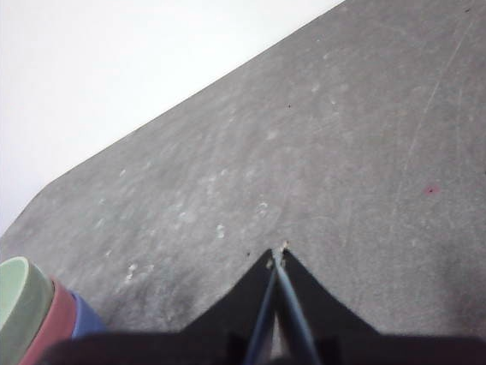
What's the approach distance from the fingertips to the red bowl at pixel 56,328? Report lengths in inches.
3.3
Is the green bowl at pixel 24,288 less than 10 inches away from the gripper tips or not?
yes
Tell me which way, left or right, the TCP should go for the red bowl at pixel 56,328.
left
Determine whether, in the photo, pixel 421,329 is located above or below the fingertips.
below
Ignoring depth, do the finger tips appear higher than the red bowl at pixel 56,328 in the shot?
yes
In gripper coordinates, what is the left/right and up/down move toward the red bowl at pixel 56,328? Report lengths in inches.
left by 5.6; down by 4.1
